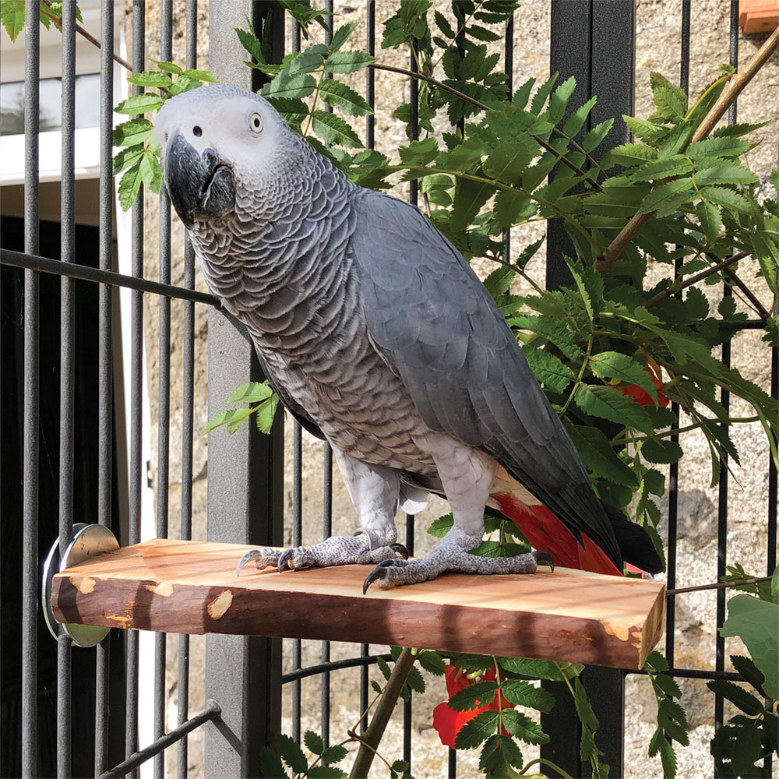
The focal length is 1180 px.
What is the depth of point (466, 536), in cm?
58.9
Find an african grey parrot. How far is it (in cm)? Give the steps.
Position in the image: (381, 350)
Endpoints: (174, 97), (611, 572)
Apparent size = √((611 − 174)² + (572 − 97)²) = 645 px
Physical size ≈ 30.9 cm
Depth = focal length × physical size / apparent size = 1180 × 30.9 / 645 = 56.5 cm
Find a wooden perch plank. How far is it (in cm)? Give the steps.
Position in the image: (364, 618)
Endpoints: (56, 586), (659, 623)
Apparent size = √((659 − 56)² + (623 − 586)²) = 604 px
Physical size ≈ 27.2 cm
Depth = focal length × physical size / apparent size = 1180 × 27.2 / 604 = 53.1 cm
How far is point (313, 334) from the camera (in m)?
0.553
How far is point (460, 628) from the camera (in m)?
0.509
